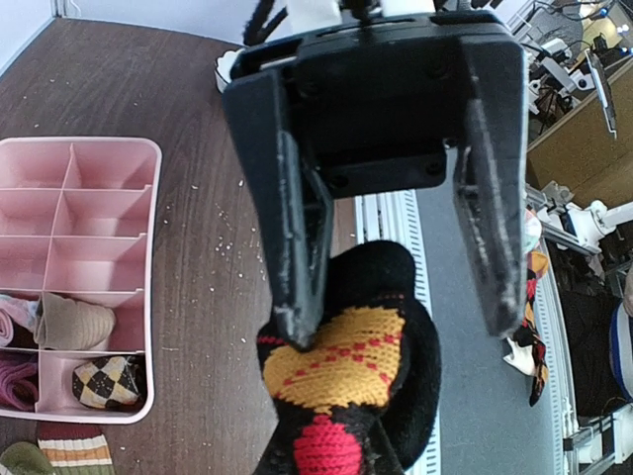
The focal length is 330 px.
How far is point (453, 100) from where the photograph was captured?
96mm

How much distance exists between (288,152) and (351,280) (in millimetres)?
39

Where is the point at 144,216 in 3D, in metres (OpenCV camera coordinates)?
(-0.231, -0.040, 0.383)

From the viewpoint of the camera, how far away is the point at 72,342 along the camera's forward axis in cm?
23.9

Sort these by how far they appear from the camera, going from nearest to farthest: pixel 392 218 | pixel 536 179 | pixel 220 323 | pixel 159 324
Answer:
pixel 159 324
pixel 220 323
pixel 392 218
pixel 536 179

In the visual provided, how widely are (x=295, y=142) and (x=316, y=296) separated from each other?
45 millimetres

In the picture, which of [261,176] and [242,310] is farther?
[242,310]

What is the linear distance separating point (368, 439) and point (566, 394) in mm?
789

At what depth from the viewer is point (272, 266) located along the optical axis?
7.9cm

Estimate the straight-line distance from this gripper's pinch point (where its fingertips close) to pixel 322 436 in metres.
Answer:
0.033

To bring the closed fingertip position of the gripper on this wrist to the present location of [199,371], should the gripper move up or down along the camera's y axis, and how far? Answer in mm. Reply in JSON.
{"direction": "down", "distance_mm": 88}

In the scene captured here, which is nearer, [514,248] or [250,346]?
[514,248]

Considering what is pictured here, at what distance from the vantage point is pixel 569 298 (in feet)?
2.877

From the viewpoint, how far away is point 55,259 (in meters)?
0.284

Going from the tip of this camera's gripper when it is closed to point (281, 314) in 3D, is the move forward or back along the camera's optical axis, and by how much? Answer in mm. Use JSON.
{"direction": "back", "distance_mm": 18}

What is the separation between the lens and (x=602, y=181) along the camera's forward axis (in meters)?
1.905

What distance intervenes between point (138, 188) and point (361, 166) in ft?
1.261

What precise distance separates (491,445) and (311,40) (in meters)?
0.598

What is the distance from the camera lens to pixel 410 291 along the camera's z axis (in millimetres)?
89

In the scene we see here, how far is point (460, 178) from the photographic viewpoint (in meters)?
0.111

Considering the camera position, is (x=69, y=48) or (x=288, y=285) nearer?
(x=288, y=285)

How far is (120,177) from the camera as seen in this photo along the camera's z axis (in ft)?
1.244

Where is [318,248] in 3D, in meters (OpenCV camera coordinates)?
(-0.002, 0.000, 0.105)

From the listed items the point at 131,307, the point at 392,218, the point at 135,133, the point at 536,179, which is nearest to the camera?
the point at 131,307

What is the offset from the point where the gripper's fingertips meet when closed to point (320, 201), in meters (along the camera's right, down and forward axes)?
(-0.003, -0.070, 0.027)

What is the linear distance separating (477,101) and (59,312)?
1.110 ft

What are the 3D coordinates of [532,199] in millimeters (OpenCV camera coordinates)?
(560, -130, 777)
